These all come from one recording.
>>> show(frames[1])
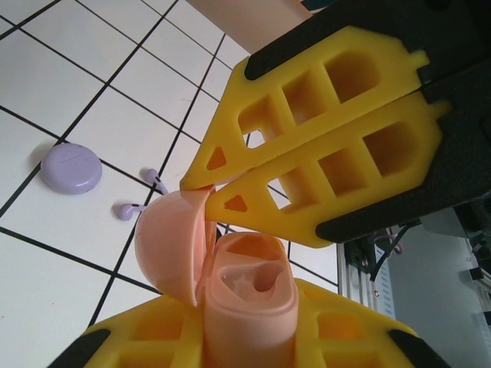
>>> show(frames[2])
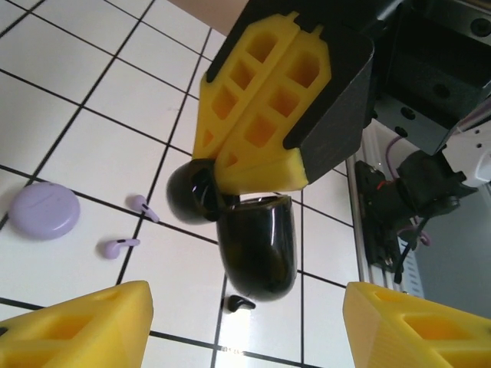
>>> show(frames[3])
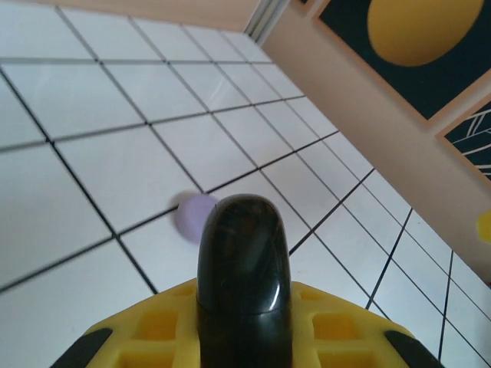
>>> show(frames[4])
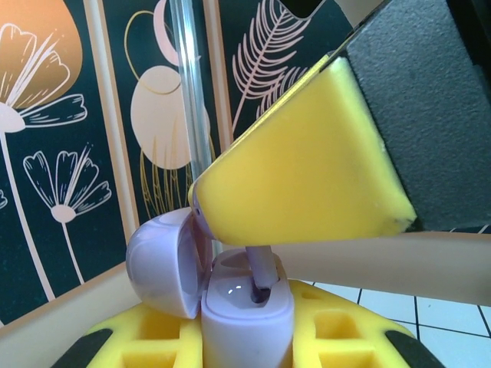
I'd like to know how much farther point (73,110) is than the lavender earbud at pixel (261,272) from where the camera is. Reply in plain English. The extra depth of point (73,110) over the lavender earbud at pixel (261,272) is 46.2 cm.
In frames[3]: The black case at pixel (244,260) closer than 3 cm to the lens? No.
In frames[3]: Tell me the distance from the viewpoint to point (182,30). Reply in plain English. Point (182,30) has a depth from the camera of 50.7 cm.
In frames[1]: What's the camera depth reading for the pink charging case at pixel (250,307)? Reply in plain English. The range from the camera to the pink charging case at pixel (250,307) is 5.9 cm.
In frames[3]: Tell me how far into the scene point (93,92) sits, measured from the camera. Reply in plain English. The range from the camera to point (93,92) is 31.1 cm.
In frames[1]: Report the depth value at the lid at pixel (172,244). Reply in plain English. The lid at pixel (172,244) sits 6.2 cm from the camera.
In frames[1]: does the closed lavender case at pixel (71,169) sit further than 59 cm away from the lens No.
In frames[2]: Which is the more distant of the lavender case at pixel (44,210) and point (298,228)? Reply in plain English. When the lavender case at pixel (44,210) and point (298,228) are compared by camera distance, the farther is point (298,228).
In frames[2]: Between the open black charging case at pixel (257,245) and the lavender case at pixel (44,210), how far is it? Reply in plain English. Measured point to point, the lavender case at pixel (44,210) and the open black charging case at pixel (257,245) are 22.5 cm apart.
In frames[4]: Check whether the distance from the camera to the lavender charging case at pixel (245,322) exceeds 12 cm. No.
